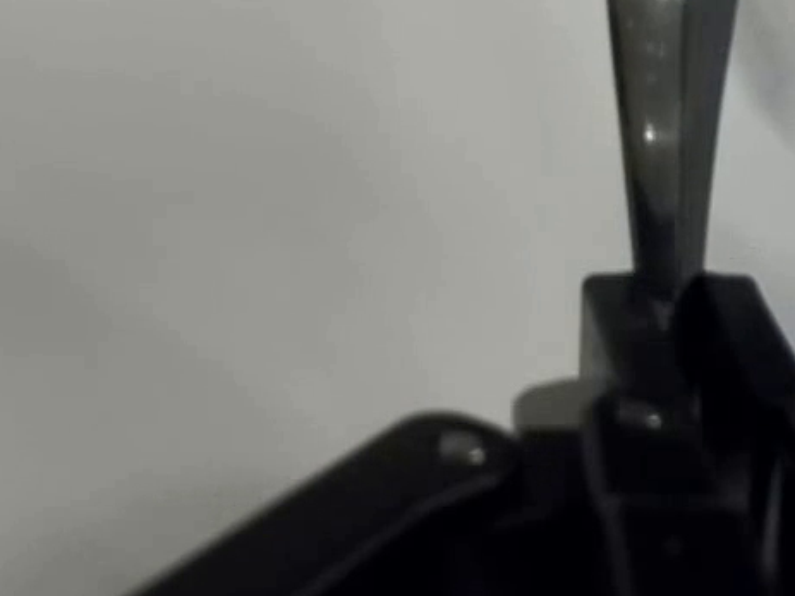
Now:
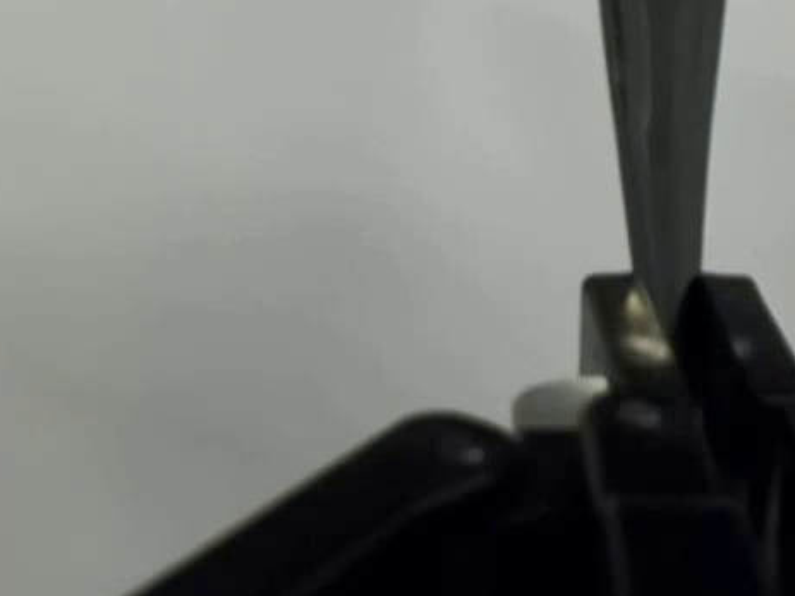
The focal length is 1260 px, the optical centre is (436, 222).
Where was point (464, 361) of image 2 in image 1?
[298, 438]
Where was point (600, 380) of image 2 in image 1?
on the gripper
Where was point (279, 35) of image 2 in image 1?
[196, 13]
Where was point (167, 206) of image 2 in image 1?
[17, 184]
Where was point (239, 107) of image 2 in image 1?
[130, 85]
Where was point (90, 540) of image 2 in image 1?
out of view
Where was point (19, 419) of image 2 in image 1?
out of view
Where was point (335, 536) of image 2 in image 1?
on the gripper
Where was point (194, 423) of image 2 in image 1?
out of view
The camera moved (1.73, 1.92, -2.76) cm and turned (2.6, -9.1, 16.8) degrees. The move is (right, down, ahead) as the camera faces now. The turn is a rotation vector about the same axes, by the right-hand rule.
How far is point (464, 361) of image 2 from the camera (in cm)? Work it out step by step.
Same point in image 1: (298, 438)
Lens distortion: small
Corrected for the turn = (298, 438) rotated by (-2.6, 9.1, -16.8) degrees = (573, 498)
Parallax in y = 498 - 361 = 137 px
Pixels from centre = 498 - 222 = 276 px
Depth = (focal length · move down - pixels from centre · move ahead) / parallax = (1260 · 1.92 - 276 · (-2.76)) / 137 = (2419.2 - (-761.76)) / 137 = 3180.96 / 137 = 23.2 cm
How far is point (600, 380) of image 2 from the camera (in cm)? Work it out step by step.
Same point in image 1: it moves with the camera, so can't triangulate
Depth ≈ 14.8 cm
